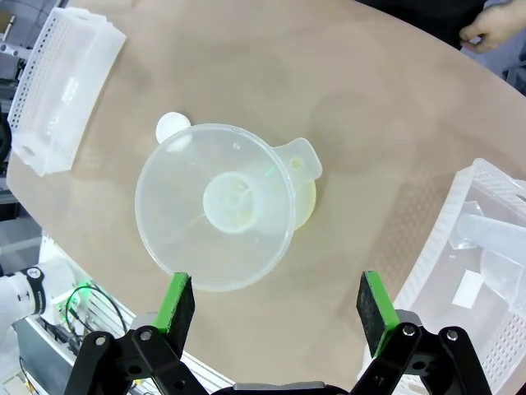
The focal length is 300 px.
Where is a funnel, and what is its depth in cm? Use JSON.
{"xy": [223, 199], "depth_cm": 22.2}
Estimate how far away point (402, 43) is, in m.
0.326
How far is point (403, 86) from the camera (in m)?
0.332
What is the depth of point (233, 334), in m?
0.414
